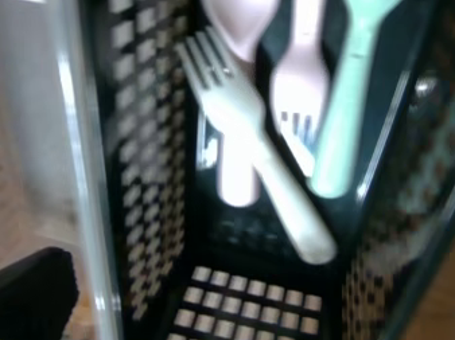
<question>How far does the camera sit from the fork located at x=225, y=93?
a. 40.1cm
b. 20.6cm</question>
<answer>b</answer>
<question>Measure the width of the white handle located at x=311, y=238 from the image.
a. 8.4cm
b. 1.8cm
c. 18.1cm
d. 3.9cm</question>
<answer>b</answer>
<question>What depth would a depth sensor at the camera report for the white handle located at x=311, y=238?
a. 5.4cm
b. 25.4cm
c. 2.5cm
d. 11.7cm</question>
<answer>b</answer>
